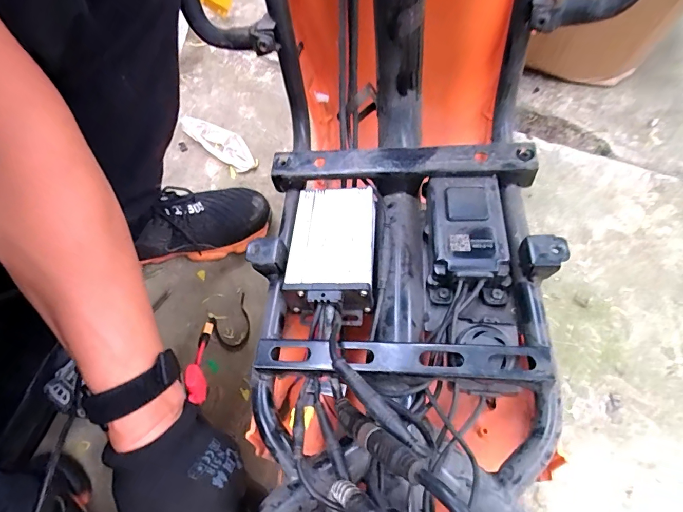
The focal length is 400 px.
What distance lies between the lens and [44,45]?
9.46 inches

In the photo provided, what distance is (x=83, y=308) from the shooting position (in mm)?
247

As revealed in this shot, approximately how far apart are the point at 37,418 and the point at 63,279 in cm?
36.4

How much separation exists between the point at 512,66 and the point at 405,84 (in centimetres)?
9.1

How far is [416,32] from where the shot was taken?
1.049 ft

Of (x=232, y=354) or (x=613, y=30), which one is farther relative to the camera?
(x=613, y=30)

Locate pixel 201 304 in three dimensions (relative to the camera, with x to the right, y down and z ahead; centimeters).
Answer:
(-19.8, 6.9, 56.1)

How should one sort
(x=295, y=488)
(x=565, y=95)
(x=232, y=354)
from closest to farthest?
(x=295, y=488) → (x=232, y=354) → (x=565, y=95)

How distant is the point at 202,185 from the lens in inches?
25.87

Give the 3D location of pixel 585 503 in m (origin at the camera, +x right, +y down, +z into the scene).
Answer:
(0.273, 0.277, 0.443)

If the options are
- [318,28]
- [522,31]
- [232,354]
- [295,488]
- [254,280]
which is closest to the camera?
[295,488]

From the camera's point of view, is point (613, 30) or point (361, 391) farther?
point (613, 30)

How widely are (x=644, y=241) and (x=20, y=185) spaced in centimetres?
72.9

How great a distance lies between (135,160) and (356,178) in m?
0.21

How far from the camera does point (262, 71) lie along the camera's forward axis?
0.78m

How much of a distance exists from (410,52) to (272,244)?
0.20 m

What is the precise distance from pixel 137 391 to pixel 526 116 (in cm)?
72.5

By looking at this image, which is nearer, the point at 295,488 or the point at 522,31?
the point at 295,488

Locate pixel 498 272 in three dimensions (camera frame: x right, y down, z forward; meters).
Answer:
(0.120, 0.013, 0.302)

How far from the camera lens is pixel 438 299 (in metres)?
0.32

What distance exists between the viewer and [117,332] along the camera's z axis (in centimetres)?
25.9

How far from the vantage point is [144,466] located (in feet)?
0.89

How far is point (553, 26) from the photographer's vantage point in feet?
1.00
